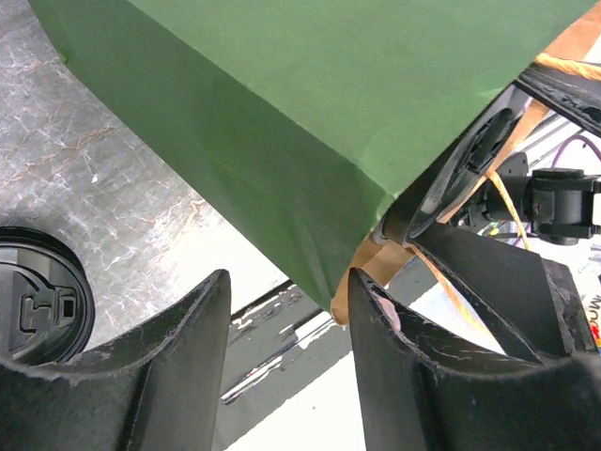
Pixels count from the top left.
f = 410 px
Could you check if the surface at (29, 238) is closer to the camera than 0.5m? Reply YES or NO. YES
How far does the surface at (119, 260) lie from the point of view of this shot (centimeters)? Depth: 32.1cm.
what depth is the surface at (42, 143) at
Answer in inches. I'd estimate 11.1in.
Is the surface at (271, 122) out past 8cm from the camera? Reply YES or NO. YES
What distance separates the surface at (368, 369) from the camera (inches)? Somewhere near 4.1in.
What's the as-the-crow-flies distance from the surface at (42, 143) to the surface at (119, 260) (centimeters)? About 10.2cm apart.
